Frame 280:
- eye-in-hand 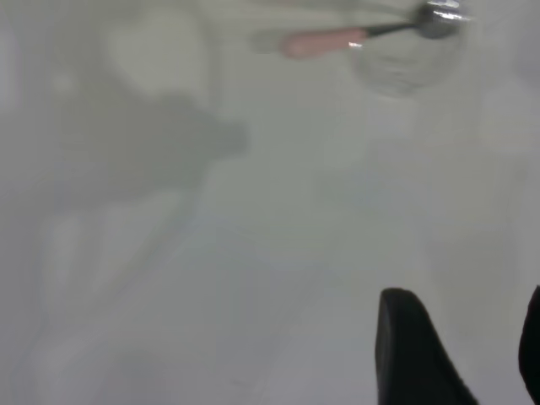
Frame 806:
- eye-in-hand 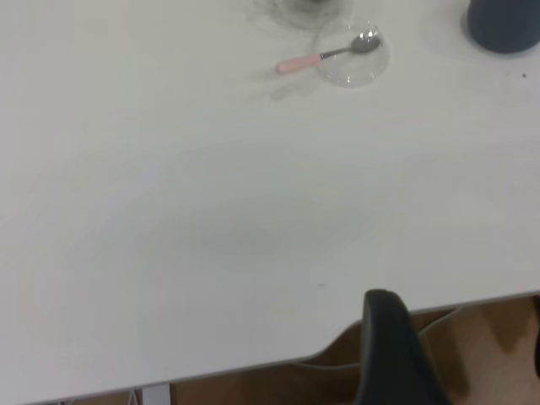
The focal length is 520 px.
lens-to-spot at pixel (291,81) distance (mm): 563
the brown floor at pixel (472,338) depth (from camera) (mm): 1250
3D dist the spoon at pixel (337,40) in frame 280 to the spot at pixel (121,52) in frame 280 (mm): 136
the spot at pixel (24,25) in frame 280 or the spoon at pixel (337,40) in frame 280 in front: spot at pixel (24,25) in frame 280
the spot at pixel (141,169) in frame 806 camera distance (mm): 519
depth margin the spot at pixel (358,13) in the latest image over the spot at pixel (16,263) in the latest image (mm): 125
